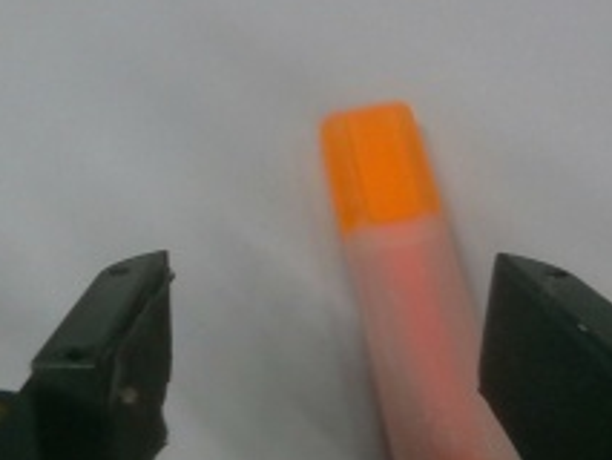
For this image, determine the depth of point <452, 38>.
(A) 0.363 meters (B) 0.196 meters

B

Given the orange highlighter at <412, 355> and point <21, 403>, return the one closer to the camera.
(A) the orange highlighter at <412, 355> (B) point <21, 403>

B

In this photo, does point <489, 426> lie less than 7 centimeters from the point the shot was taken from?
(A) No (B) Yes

A

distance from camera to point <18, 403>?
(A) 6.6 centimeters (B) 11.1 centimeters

A

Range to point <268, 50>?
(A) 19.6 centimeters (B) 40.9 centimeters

A

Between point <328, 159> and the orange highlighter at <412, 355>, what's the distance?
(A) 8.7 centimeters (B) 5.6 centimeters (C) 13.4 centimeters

B

